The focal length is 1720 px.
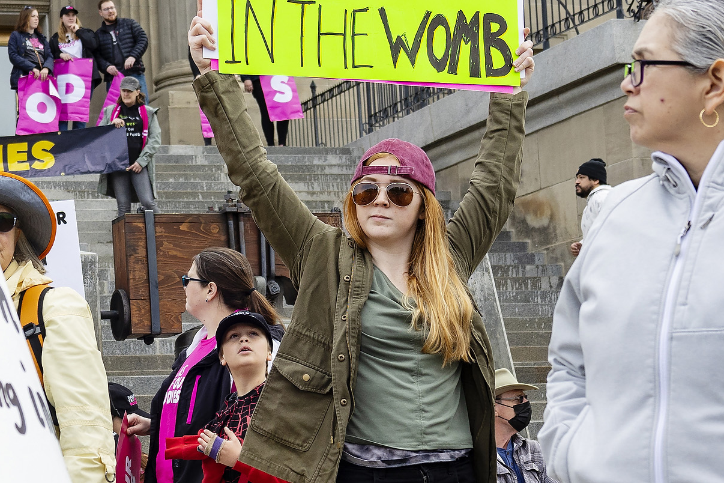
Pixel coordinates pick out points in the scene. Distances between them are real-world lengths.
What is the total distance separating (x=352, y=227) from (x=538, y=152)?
12.6 metres

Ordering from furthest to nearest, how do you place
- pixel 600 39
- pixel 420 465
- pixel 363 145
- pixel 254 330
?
pixel 363 145 > pixel 600 39 > pixel 254 330 > pixel 420 465

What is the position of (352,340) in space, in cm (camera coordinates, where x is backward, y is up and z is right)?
(-442, -26, -2)

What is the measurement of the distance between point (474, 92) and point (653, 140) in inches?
598

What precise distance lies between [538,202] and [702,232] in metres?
14.4

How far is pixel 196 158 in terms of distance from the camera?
65.8ft

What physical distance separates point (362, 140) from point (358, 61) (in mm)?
15352

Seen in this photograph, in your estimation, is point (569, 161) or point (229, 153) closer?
point (229, 153)

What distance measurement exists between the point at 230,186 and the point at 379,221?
13.8m

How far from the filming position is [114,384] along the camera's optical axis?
7115mm

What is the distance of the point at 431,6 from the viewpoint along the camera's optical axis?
6329mm

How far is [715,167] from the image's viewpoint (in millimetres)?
2973

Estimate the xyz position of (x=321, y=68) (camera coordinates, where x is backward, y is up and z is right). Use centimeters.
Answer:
(-614, 61, -15)

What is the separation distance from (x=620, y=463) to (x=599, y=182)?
9.81 meters

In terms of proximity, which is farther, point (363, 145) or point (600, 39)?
point (363, 145)

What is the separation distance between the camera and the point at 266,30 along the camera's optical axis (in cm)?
622

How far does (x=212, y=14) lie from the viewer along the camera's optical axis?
587cm

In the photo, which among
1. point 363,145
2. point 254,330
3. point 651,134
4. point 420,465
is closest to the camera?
point 651,134

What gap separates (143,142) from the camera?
1603cm

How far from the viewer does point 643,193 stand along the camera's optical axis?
3.12 m

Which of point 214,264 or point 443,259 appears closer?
point 443,259

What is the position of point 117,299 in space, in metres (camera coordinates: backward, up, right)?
(-10.46, -0.35, -1.50)

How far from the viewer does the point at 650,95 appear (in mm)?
3088
